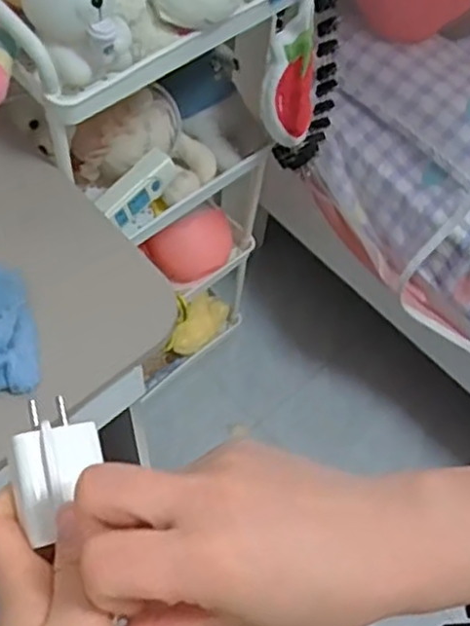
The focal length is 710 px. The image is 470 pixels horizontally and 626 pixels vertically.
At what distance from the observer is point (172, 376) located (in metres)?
1.499

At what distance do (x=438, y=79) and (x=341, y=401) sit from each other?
25.81 inches

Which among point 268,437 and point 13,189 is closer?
point 13,189

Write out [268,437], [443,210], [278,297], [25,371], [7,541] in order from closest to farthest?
[7,541] < [25,371] < [443,210] < [268,437] < [278,297]

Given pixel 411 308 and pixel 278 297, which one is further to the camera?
pixel 278 297

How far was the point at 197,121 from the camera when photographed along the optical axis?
99.9 centimetres

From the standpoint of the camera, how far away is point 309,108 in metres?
0.936

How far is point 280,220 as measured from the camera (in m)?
1.511

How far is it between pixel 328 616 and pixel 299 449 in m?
1.241

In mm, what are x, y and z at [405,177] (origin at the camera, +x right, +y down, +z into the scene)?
(271, -216, 1133)

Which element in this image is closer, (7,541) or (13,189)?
(7,541)

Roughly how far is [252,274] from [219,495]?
4.792ft

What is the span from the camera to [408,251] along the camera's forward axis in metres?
1.172

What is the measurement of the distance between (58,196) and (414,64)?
0.679 meters

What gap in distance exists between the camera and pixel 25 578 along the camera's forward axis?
0.274 metres

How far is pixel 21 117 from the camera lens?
883mm

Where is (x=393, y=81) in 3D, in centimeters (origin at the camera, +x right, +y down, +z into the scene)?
(25.3, -37.1, 113.8)

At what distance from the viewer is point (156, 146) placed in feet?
3.160

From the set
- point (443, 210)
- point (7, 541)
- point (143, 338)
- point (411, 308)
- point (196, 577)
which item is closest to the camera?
point (196, 577)

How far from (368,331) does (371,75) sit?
58.3 centimetres

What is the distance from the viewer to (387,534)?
0.259m

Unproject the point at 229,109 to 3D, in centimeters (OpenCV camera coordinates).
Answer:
(-0.8, -29.2, 102.2)

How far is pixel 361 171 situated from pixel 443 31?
28.5 centimetres
